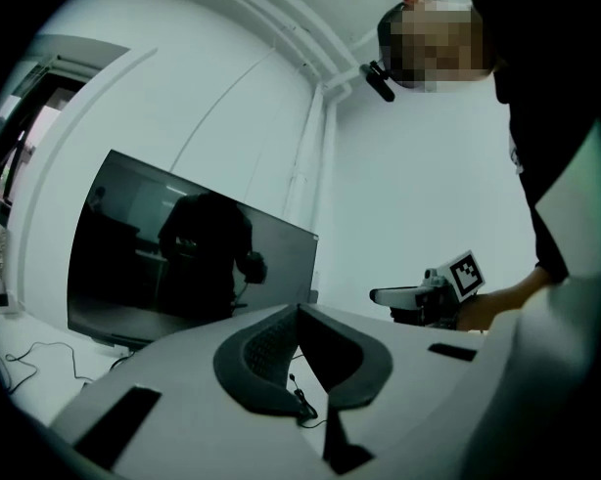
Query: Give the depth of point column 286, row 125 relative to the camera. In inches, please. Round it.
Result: 30 in
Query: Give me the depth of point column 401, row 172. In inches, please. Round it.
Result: 30 in
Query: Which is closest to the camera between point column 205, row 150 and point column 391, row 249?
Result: point column 205, row 150
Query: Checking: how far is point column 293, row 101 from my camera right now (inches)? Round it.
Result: 32 in
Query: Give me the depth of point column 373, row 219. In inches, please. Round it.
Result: 33 in
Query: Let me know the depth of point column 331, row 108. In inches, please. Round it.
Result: 43 in
